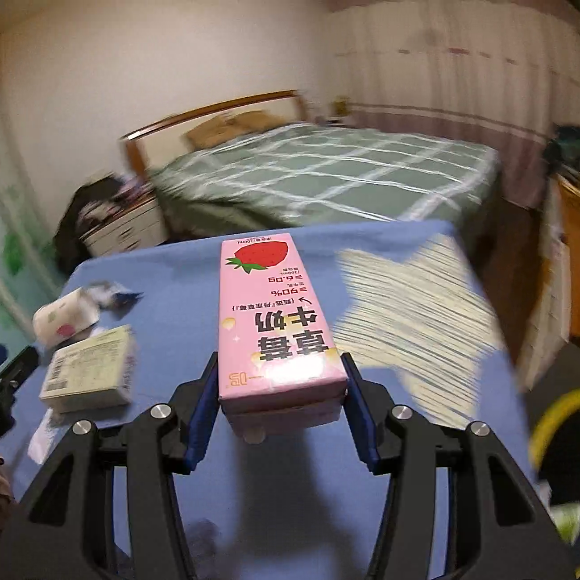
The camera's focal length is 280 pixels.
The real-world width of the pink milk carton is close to 4.5 cm.
